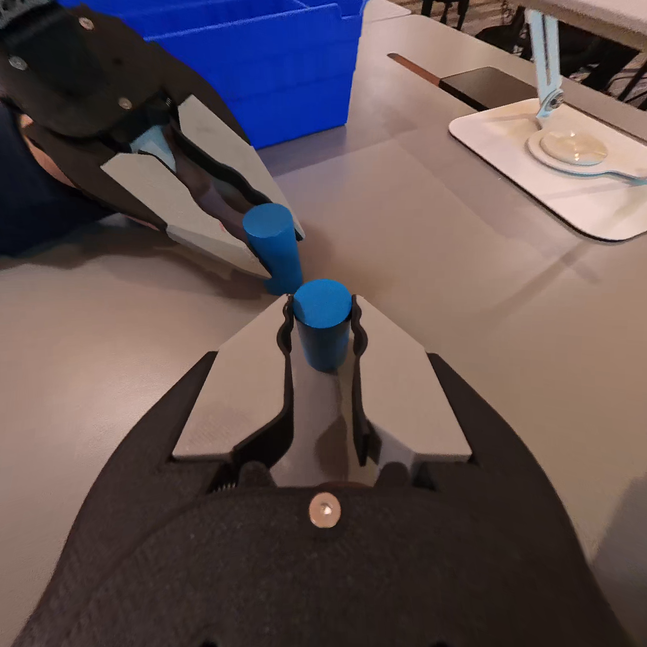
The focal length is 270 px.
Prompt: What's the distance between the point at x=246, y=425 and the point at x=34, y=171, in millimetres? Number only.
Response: 273

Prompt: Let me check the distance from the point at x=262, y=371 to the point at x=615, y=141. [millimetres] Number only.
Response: 458

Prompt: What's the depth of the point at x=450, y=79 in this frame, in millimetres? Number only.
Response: 397

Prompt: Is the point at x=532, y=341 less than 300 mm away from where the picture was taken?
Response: yes

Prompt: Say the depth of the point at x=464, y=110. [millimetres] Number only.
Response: 351

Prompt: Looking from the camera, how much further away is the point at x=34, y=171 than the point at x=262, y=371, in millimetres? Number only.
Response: 116

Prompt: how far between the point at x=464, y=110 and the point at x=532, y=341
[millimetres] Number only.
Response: 334

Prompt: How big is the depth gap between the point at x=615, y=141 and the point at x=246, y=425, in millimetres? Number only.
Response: 231

